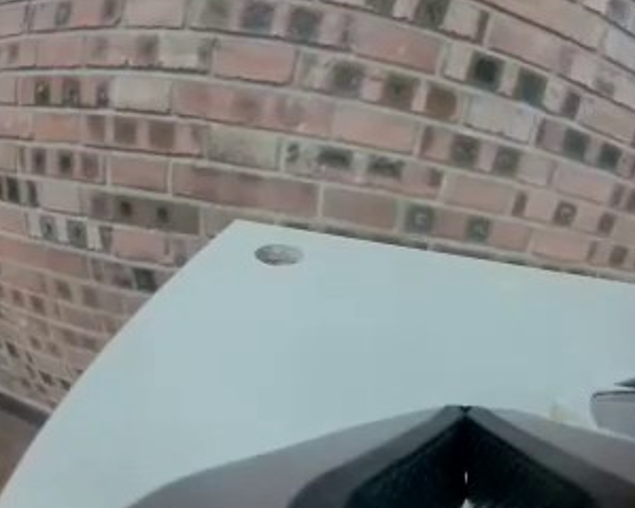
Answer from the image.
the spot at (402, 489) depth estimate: 3 inches
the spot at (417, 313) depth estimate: 13 inches
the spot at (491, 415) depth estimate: 3 inches
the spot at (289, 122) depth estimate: 18 inches
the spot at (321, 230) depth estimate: 20 inches
